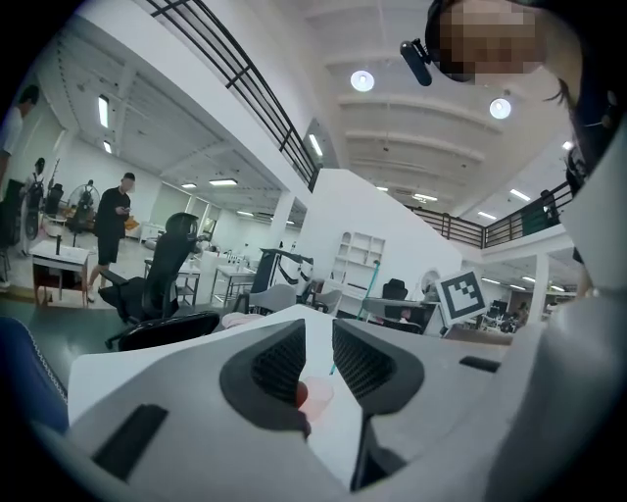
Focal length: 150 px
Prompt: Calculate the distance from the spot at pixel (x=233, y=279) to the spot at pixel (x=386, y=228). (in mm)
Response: 3162 millimeters

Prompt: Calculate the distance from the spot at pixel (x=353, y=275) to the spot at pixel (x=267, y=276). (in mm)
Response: 1732 millimeters

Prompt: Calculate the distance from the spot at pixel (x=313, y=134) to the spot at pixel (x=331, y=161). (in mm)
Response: 1310 millimeters

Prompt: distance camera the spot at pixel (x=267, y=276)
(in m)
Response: 2.296 meters

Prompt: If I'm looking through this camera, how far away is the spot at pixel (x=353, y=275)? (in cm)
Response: 303.9 centimeters

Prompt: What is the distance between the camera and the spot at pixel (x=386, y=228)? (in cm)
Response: 303.7 centimeters

